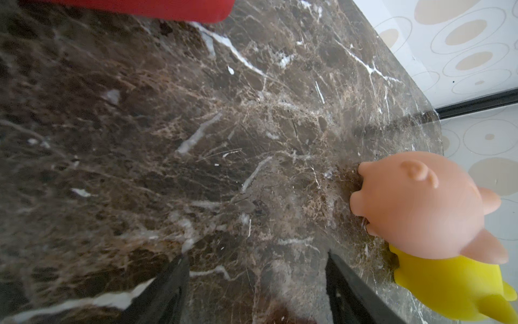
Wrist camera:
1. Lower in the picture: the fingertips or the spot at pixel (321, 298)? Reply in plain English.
The spot at pixel (321, 298) is lower in the picture.
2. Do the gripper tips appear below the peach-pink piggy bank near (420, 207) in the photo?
Yes.
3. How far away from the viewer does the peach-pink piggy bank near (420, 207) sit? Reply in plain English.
Depth: 6.8 inches.
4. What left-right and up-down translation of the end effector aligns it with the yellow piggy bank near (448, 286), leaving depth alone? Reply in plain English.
You'd go 9.3 inches right and 5.5 inches down.
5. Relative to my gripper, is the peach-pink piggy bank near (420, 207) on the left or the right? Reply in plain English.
The peach-pink piggy bank near (420, 207)? right.
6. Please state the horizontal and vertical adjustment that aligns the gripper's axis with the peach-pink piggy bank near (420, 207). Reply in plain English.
Move 6.2 inches right and 1.0 inches down.
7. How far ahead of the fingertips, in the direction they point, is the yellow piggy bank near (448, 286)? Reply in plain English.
Still 2.8 inches.
